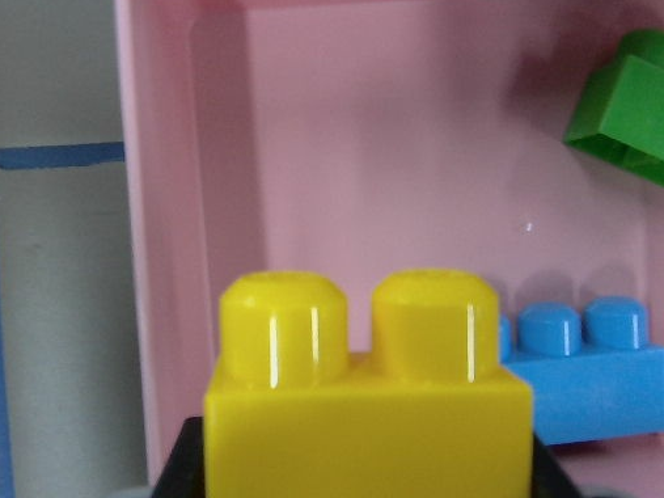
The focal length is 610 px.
How much up-down offset separates the yellow block @ (368, 426) from the TCP's approach line in the tool frame? Report lengths in cm. No need to be exact. Write numbers in words.
up by two centimetres
